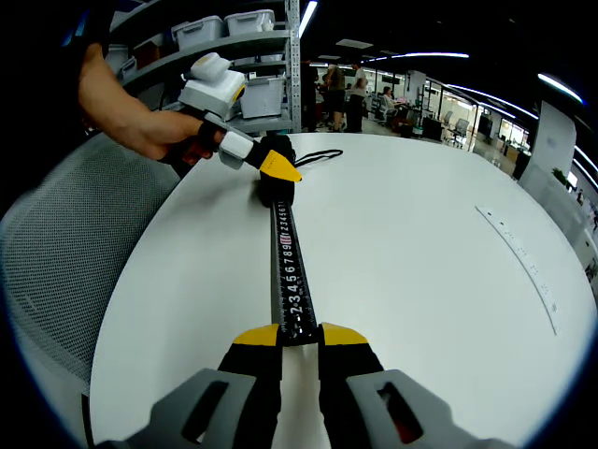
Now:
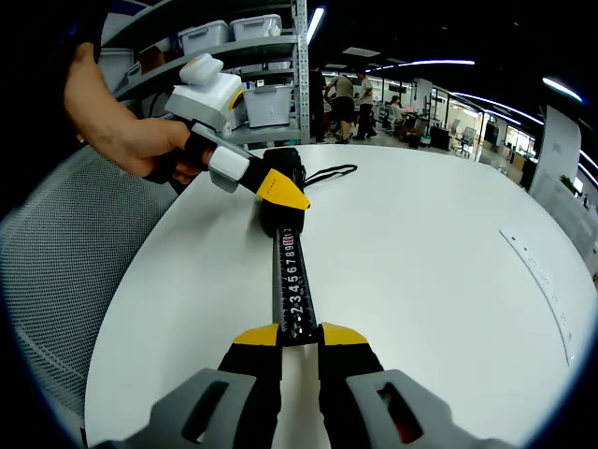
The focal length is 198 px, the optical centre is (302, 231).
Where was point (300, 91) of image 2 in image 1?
[292, 83]
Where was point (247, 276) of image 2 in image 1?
[247, 239]
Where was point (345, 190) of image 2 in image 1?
[332, 171]
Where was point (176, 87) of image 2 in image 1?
[188, 82]
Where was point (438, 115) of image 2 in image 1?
[431, 106]
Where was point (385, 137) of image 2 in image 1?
[377, 127]
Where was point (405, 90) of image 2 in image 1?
[398, 81]
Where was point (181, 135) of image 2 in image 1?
[194, 123]
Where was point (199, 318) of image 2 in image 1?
[206, 274]
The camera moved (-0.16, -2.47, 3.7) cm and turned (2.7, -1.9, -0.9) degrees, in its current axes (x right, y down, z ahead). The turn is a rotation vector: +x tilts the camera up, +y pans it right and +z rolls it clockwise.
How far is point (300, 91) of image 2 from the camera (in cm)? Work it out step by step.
Match in image 1: (292, 83)
Lens distortion: too large to triangulate
Estimated depth ≈ 79.1 cm
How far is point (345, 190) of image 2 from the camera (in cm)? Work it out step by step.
Match in image 1: (332, 171)
Lens distortion: small
Without the rotation = (332, 171) rotated by (-2.7, 1.9, 0.9) degrees = (339, 181)
Shift in y = 181 - 190 = -9 px, too small to triangulate
Estimated depth ≈ 30.7 cm
